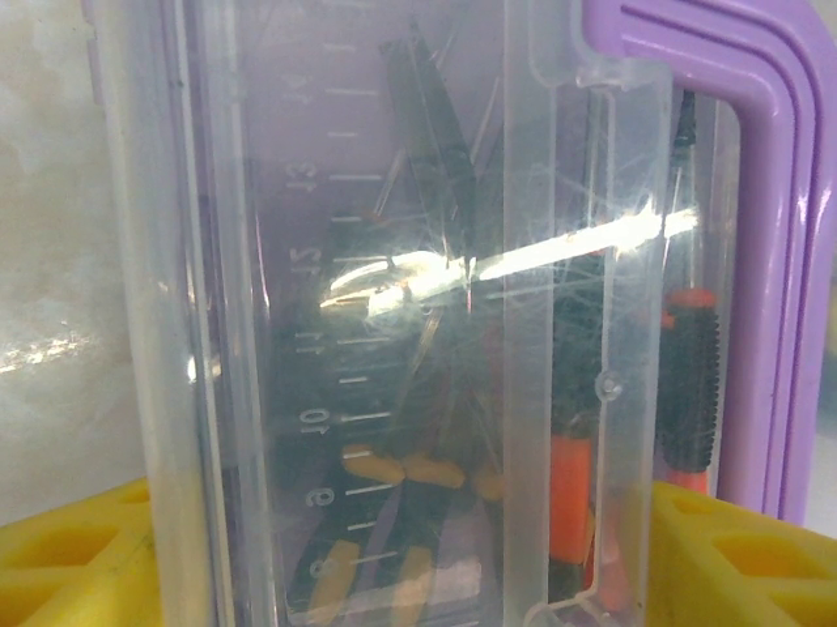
Q: Tell me the up/down offset of the purple handle relative to the end effector's line of sight in the wrist image.
A. 74 mm up
B. 74 mm down
A: A
Q: Tell me whether the purple handle is left or right of the end effector.
A. left
B. right
A: B
Q: What's the approach distance from the fingertips to the purple handle?
A. 30 mm
B. 57 mm
A: A
